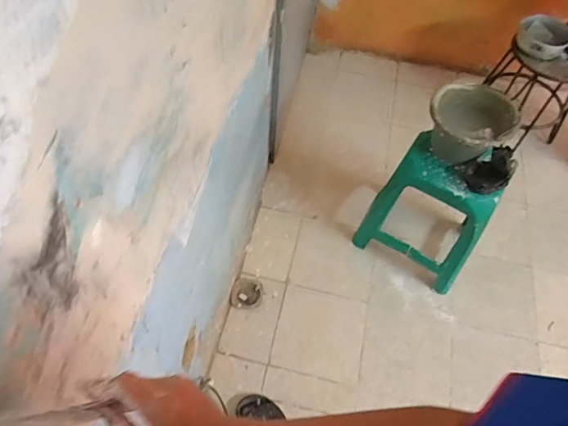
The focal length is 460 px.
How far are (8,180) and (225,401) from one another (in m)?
1.205

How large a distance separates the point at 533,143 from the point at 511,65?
1.290 ft

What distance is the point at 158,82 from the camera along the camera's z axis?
0.633 metres

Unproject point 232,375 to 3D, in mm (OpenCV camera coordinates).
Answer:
(-164, 517, 1470)

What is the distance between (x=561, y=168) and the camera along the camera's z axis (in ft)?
6.988

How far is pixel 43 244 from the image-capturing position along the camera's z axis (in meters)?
0.435

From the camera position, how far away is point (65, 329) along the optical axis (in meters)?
0.519

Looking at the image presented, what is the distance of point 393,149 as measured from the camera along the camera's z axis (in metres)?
2.135

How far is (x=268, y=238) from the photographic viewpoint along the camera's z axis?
1794mm

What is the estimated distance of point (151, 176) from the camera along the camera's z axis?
67.0cm

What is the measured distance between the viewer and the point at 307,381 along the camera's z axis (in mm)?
1512

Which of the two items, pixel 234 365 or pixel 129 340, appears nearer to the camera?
pixel 129 340

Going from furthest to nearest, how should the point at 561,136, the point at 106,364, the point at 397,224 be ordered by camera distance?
the point at 561,136 > the point at 397,224 > the point at 106,364

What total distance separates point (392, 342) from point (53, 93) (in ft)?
4.670

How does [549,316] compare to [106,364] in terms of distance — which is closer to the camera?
[106,364]

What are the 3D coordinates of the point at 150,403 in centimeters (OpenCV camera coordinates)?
(-11.0, 15.7, 38.0)

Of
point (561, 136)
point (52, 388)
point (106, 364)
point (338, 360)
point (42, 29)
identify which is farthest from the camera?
point (561, 136)

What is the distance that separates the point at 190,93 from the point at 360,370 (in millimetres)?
1134

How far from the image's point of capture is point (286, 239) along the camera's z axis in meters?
1.781

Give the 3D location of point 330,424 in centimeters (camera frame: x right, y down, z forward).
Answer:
(4.4, 20.1, 43.9)

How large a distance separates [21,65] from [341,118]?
1.888 metres

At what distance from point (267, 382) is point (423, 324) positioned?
59.1 cm

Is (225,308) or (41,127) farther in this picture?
(225,308)
